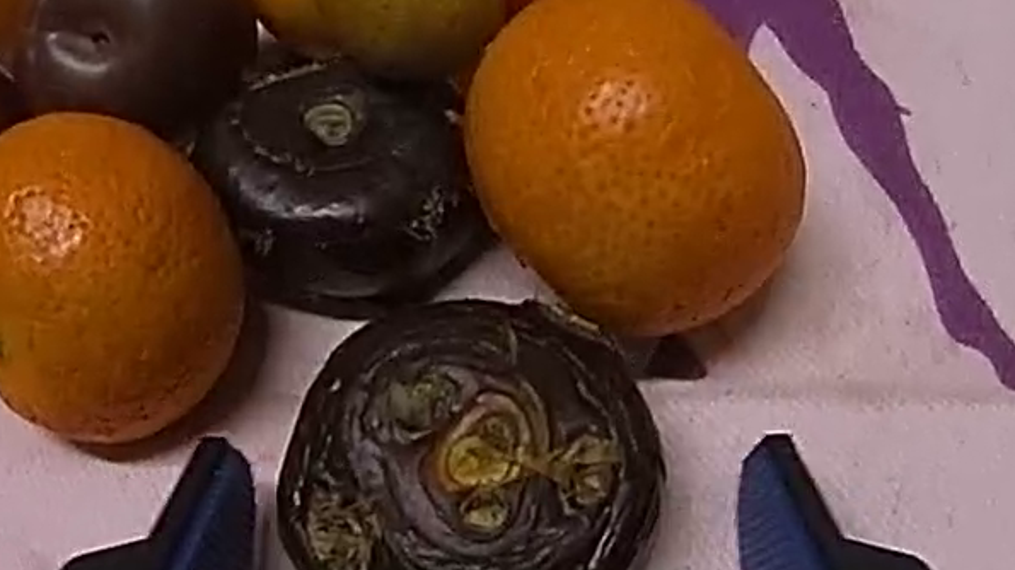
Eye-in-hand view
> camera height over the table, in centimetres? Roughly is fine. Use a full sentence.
The camera is 12 centimetres above the table.
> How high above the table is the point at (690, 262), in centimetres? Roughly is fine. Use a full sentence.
The point at (690, 262) is 2 centimetres above the table.
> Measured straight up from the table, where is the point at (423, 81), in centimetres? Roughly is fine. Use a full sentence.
Relative to the table, the height of the point at (423, 81) is 2 centimetres.
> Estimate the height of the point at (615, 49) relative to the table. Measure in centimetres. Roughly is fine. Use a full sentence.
The point at (615, 49) is 4 centimetres above the table.
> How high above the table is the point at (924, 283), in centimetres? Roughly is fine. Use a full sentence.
Relative to the table, the height of the point at (924, 283) is 0 centimetres.
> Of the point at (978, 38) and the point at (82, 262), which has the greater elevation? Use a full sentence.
The one that's higher is the point at (82, 262).
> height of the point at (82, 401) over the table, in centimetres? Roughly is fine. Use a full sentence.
Relative to the table, the height of the point at (82, 401) is 2 centimetres.
